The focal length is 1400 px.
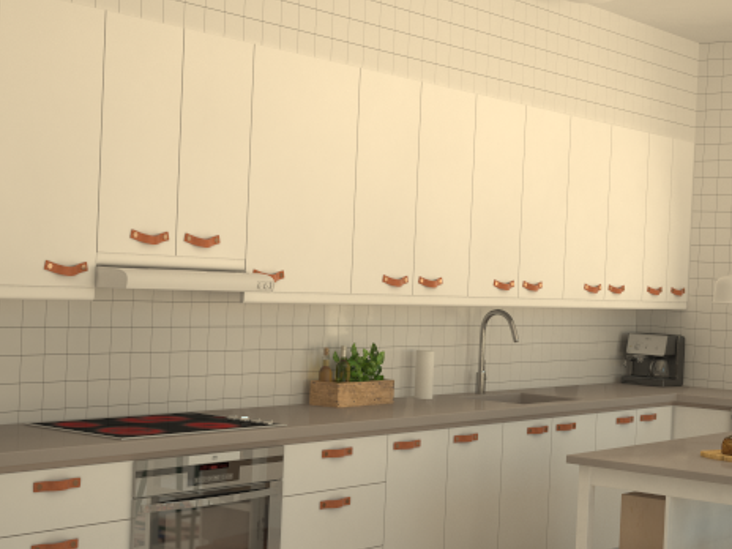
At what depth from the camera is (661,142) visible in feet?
25.0

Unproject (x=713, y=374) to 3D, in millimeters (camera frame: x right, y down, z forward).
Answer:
(1976, 569, 7820)

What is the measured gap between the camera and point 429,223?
6064mm

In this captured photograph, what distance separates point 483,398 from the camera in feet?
22.2

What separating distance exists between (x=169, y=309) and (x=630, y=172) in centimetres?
300

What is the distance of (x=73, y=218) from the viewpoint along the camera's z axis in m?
4.63

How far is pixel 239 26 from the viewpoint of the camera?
5.17m

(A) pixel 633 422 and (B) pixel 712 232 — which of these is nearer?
(A) pixel 633 422

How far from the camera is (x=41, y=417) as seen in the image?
4.97 meters

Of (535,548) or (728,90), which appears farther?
(728,90)

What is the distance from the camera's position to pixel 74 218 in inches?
182

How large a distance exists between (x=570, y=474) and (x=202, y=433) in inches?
94.3

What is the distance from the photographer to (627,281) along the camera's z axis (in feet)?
24.2

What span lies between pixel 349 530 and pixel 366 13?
2.07 metres

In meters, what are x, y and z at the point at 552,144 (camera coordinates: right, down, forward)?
(0.91, -0.63, 6.79)

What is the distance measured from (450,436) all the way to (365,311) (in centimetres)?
75

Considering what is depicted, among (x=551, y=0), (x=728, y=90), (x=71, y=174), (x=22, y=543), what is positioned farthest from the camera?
(x=728, y=90)

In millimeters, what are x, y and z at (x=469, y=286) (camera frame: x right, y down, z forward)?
(468, 54, 6302)

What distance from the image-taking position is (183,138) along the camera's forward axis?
16.3 feet

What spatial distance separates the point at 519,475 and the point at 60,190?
2.64 metres

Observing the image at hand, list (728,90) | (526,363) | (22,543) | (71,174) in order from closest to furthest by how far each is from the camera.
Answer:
(22,543), (71,174), (526,363), (728,90)

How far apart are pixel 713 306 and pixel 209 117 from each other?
3823mm
